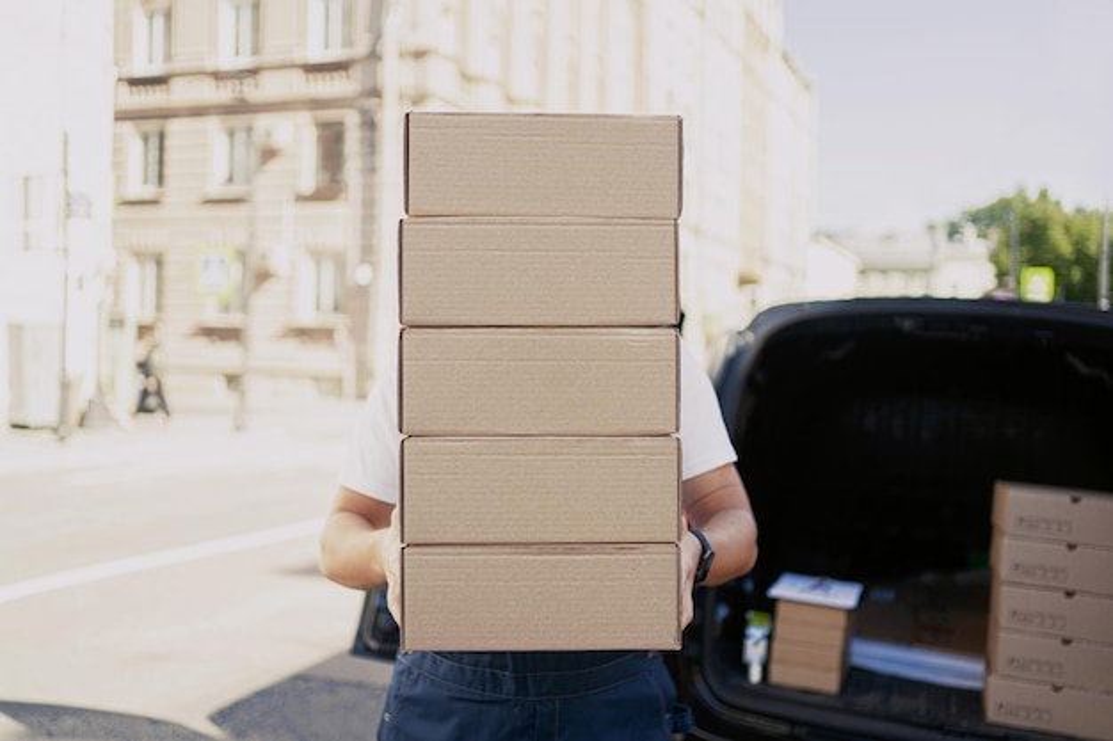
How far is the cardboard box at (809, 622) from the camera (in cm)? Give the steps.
Edges: (774, 617), (853, 628)
Physical span ~ 25.6 cm
Span in the image = sqrt((853 - 774)**2 + (628 - 617)**2) = 80 px
Focal length ~ 1200 px
Depth = focal length * physical span / span in the image = 1200 * 25.6 / 80 = 384.0 cm
